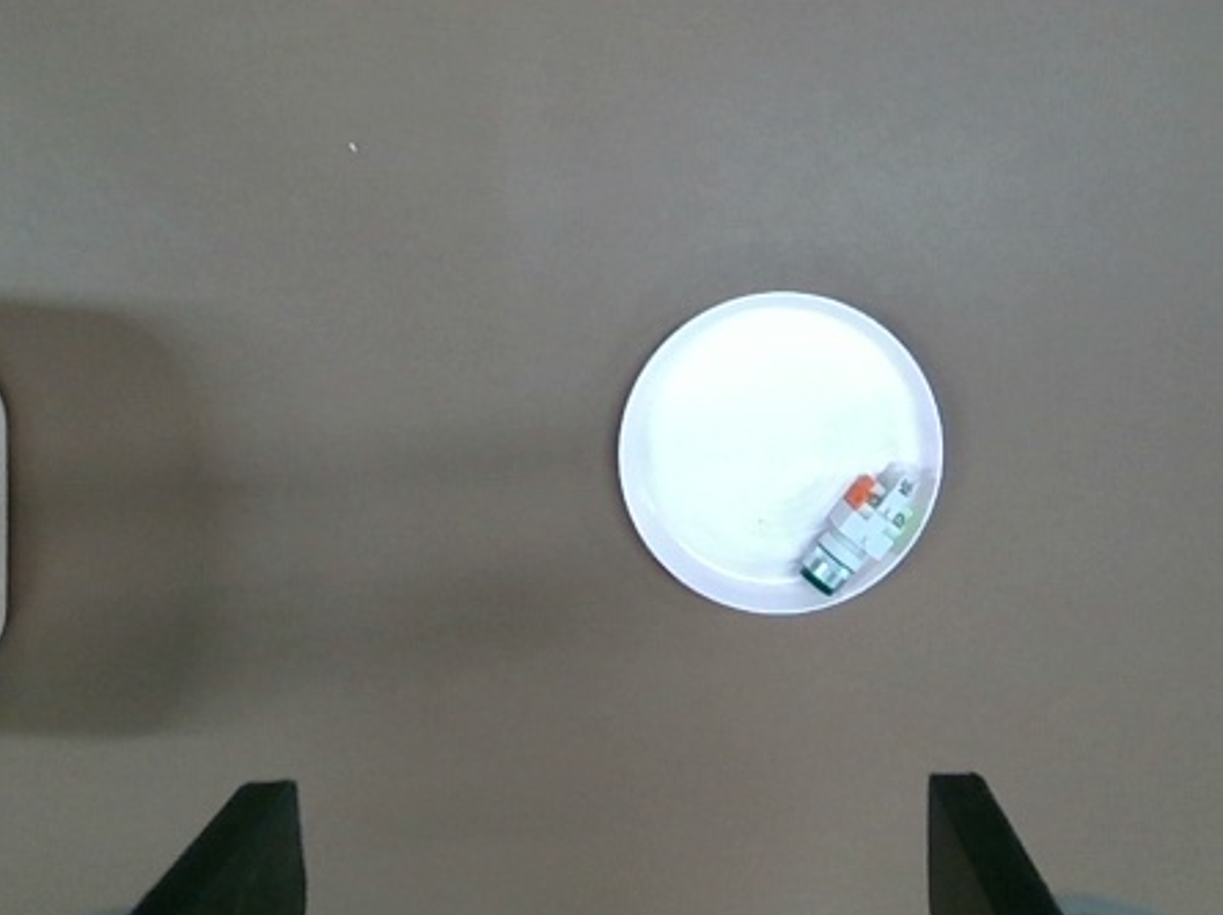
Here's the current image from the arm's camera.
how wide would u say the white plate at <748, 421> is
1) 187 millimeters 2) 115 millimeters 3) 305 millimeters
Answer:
1
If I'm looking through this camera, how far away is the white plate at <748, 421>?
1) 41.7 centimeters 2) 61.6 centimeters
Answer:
2
